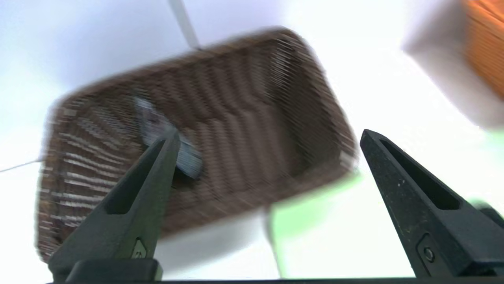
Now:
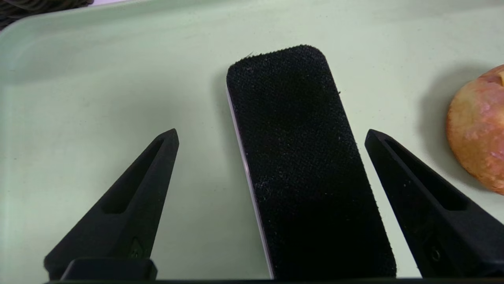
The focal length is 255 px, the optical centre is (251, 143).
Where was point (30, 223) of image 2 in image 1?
out of view
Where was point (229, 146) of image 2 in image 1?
hidden
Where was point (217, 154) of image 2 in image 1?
hidden
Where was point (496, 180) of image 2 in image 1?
out of view
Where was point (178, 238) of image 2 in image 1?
out of view
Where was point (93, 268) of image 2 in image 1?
on the gripper
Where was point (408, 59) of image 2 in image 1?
out of view
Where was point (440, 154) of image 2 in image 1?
out of view
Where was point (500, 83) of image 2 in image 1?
out of view
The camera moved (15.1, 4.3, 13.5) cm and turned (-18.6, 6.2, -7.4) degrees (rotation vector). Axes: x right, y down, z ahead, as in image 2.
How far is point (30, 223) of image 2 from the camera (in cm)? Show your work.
In image 1: out of view, so can't triangulate
Depth ≈ 15.1 cm
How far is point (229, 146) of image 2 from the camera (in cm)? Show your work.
In image 1: hidden, so can't triangulate
Depth ≈ 15.7 cm
